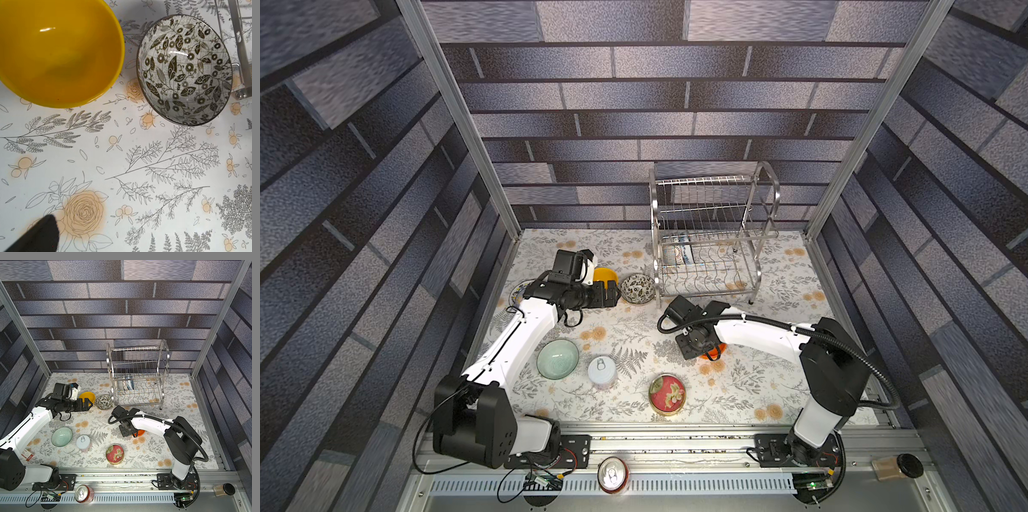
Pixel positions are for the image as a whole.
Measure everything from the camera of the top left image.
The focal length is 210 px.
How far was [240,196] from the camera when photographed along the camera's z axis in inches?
11.43

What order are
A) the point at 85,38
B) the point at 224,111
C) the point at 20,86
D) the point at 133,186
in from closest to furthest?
the point at 20,86, the point at 85,38, the point at 133,186, the point at 224,111

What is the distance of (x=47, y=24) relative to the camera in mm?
223

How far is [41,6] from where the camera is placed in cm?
20.6

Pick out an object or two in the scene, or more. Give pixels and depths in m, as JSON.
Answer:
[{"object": "dark floral bowl", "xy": [183, 69], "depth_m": 0.269}, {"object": "yellow bowl", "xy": [53, 43], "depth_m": 0.232}]

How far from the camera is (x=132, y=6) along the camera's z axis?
26.9cm

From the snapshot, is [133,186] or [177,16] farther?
[133,186]

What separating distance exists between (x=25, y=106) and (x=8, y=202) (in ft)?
0.291

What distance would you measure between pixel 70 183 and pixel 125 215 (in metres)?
0.070

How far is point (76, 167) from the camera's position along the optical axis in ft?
0.814

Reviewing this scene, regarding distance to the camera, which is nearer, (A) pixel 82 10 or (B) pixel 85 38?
(A) pixel 82 10

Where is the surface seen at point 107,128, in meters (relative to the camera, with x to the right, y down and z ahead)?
(-0.020, 0.002, 0.257)

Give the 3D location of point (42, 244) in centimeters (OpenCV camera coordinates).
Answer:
(-3.3, 4.5, 9.8)

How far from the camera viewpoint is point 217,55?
0.240m

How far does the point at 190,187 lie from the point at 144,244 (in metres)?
0.083

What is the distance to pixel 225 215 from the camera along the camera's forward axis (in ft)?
0.932

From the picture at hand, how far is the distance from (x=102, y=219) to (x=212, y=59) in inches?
8.62

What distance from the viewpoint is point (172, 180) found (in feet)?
0.888
